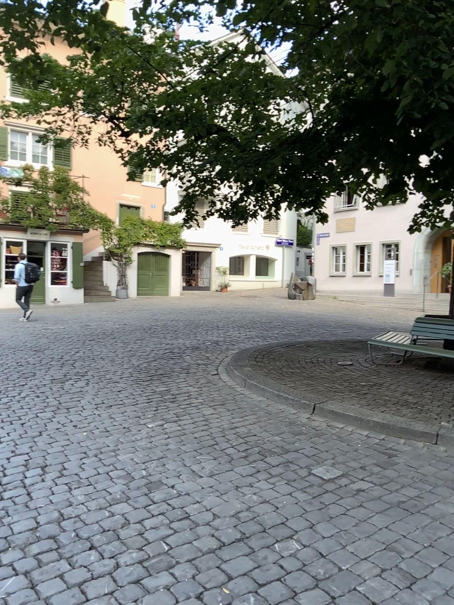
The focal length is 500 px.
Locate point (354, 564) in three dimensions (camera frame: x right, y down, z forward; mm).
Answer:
(618, 1288, 2447)

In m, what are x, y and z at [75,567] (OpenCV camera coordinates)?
(-0.73, 1.29, 2.42)

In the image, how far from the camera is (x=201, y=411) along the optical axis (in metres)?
4.92

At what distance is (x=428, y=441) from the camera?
412 cm

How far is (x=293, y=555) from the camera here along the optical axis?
252cm

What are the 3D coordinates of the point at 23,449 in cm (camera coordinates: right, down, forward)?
(-160, 116, 392)

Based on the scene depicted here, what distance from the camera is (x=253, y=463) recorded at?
3.68 metres

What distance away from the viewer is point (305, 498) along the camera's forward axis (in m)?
3.12

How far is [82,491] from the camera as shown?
3.19m

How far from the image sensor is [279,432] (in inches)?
171

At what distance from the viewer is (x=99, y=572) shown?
93.9 inches

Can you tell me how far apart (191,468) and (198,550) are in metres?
1.03

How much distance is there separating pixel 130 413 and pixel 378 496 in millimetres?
2504

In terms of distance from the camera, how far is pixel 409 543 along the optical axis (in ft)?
8.65
